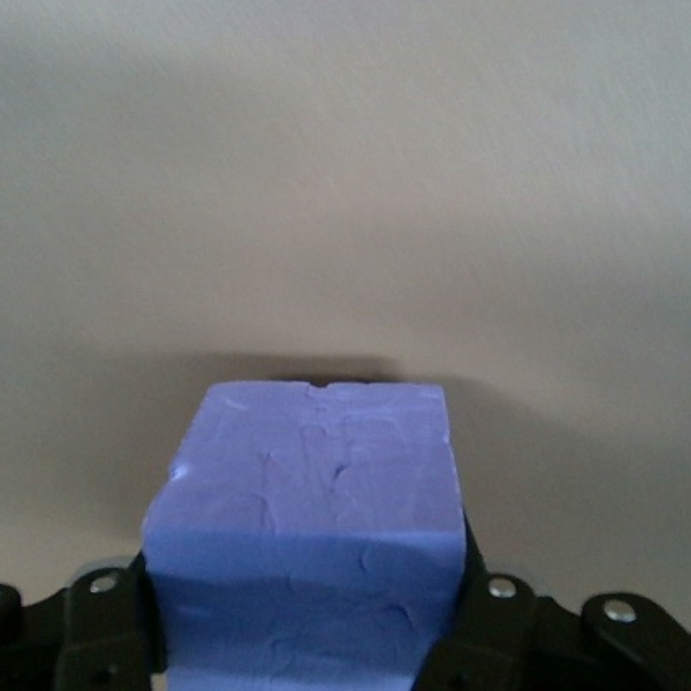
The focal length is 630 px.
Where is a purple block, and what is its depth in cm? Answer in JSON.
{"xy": [306, 529], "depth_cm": 10.8}
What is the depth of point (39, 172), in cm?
16.5
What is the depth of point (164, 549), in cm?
11.0
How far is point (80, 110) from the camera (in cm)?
16.1
